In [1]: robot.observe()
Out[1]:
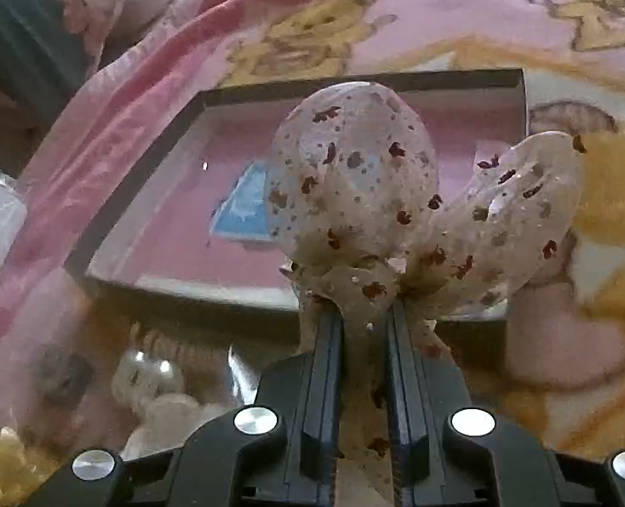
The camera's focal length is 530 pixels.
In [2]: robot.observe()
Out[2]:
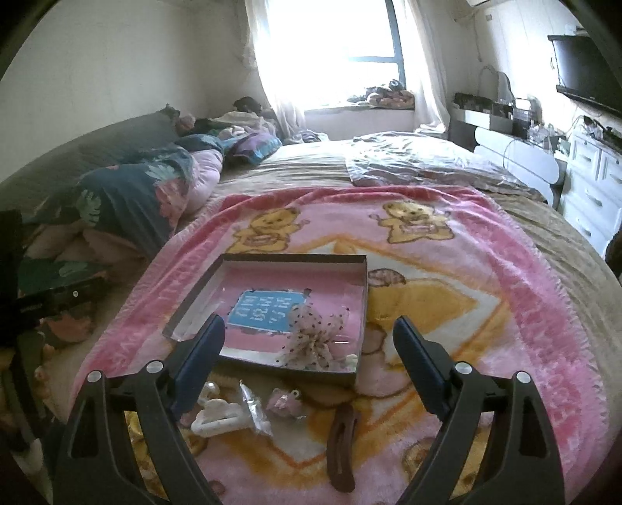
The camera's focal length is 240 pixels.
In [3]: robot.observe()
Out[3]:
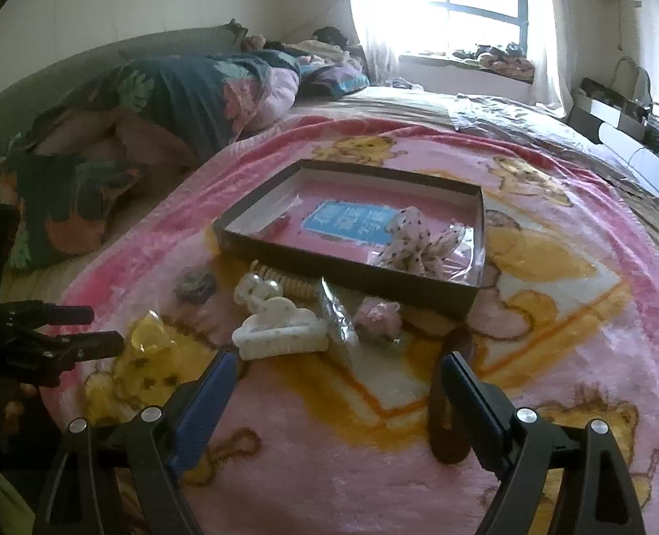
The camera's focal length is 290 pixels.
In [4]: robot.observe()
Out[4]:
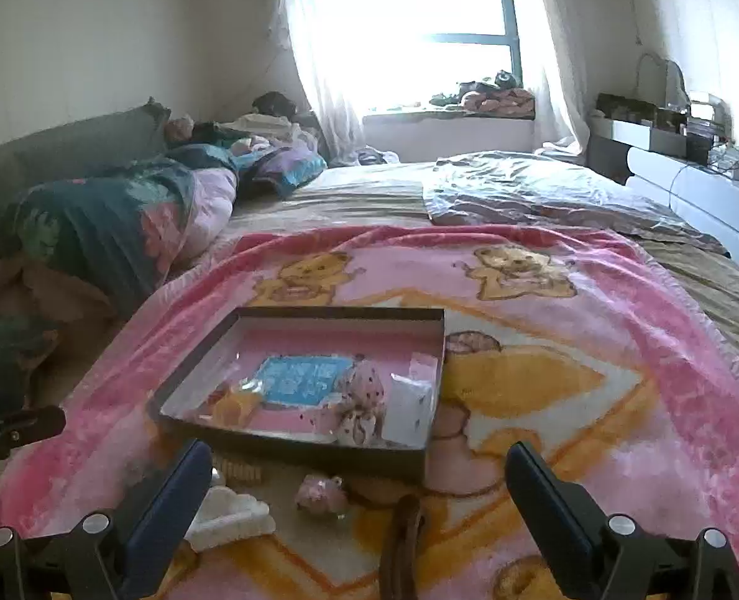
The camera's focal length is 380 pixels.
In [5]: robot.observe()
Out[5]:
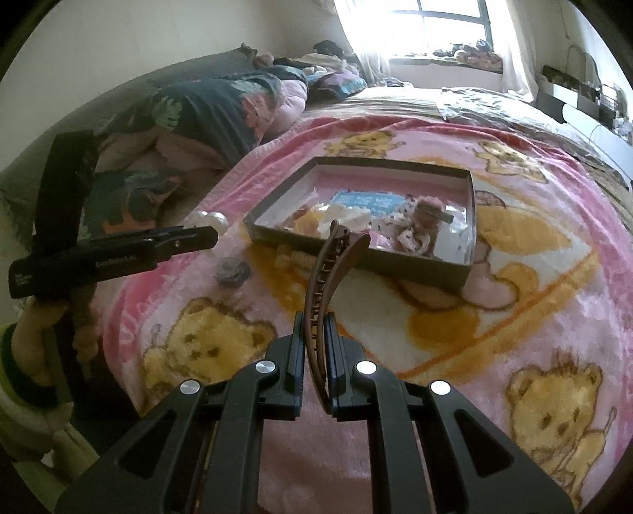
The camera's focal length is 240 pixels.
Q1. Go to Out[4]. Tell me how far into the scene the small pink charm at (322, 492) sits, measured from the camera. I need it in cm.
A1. 26.1

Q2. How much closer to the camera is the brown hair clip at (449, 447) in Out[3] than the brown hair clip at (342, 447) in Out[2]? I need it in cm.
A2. 3.2

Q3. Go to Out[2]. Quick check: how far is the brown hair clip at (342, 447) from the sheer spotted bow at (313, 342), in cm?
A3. 14.1

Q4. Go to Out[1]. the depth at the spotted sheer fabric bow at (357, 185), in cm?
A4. 13.9

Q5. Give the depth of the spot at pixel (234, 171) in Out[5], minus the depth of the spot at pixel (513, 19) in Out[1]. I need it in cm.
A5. 8.0

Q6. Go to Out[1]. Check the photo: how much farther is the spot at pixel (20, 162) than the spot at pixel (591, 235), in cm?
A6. 38.7

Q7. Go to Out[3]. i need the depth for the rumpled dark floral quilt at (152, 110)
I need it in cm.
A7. 43.6

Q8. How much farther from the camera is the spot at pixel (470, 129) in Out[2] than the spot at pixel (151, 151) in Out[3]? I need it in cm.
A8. 120.6

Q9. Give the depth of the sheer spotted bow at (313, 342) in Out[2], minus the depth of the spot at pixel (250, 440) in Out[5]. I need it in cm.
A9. 25.0

